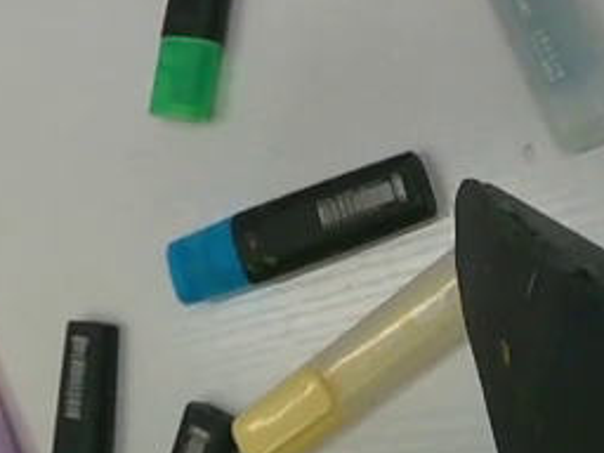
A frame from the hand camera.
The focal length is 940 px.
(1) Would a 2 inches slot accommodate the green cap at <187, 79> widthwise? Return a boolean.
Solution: true
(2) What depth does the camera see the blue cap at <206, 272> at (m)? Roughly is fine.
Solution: 0.35
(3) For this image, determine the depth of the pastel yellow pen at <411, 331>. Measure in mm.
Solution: 303
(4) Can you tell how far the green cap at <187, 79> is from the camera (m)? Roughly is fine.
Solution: 0.37
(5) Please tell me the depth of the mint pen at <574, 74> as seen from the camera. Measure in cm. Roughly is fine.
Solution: 29
